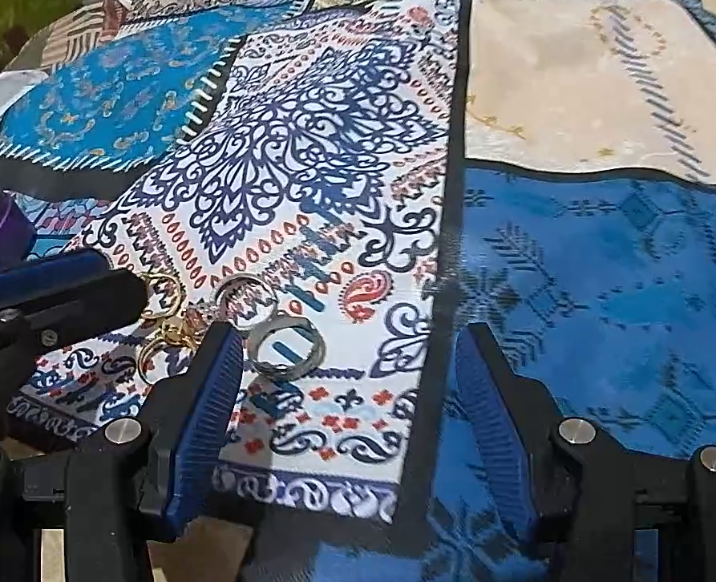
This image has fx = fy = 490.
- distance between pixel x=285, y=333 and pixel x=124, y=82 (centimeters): 30
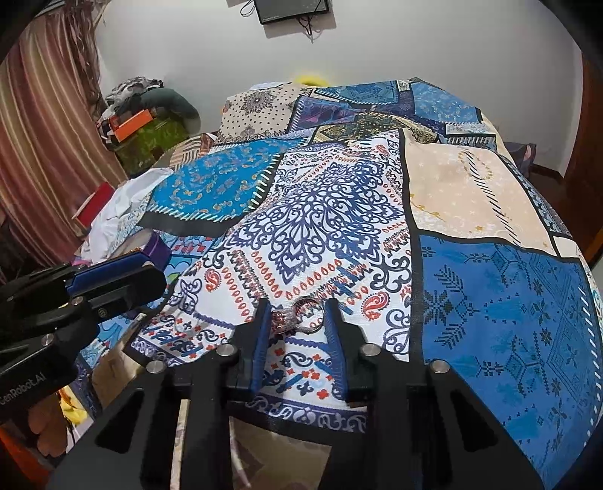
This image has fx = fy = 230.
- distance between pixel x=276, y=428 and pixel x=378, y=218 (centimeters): 15
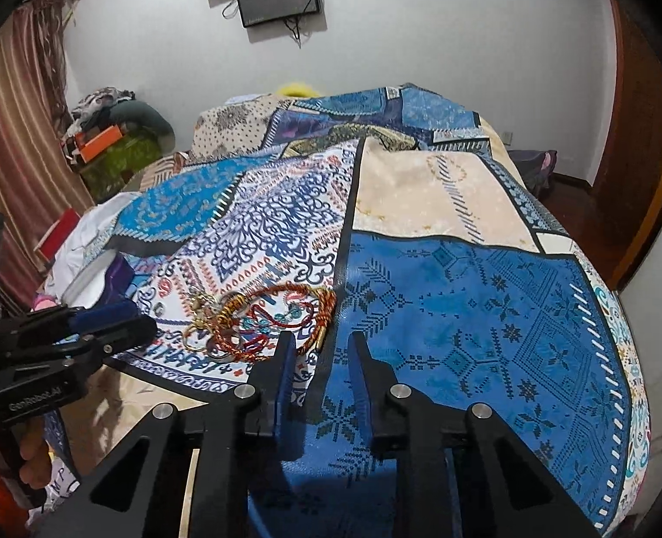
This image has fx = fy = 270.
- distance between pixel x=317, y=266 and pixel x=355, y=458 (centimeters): 12
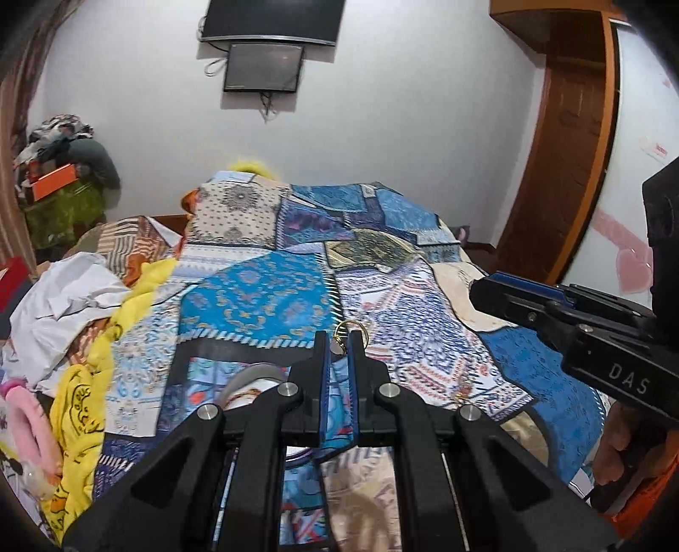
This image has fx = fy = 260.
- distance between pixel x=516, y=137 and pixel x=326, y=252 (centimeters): 213
